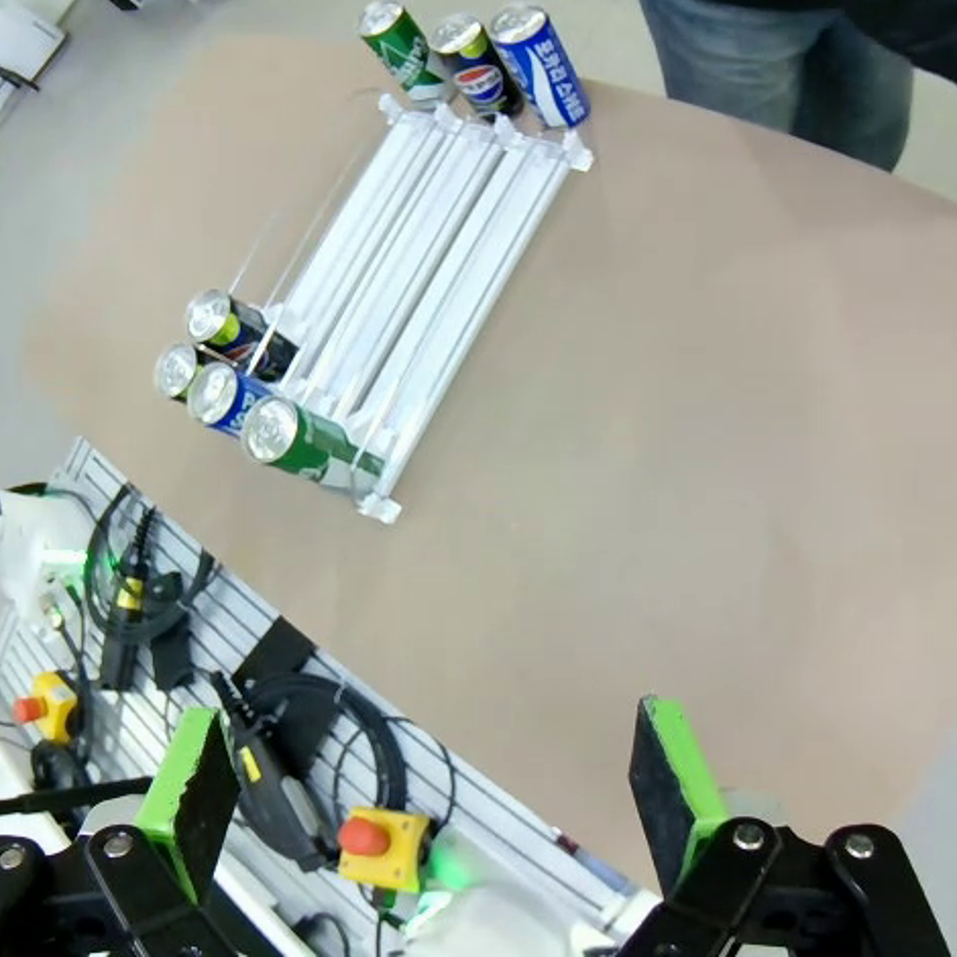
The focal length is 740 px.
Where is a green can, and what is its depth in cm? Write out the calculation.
Position in the image: (290, 438)
Edges: (299, 475), (325, 420)
Span in pixels = sqrt((325 - 299)^2 + (475 - 420)^2) = 61 px
Actual span: about 4.6 cm
Depth = focal length * actual span / span in pixels = 740 * 4.6 / 61 = 55.8 cm
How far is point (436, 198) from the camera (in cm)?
67.9
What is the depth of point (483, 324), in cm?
63.5
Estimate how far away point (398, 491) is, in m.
0.639
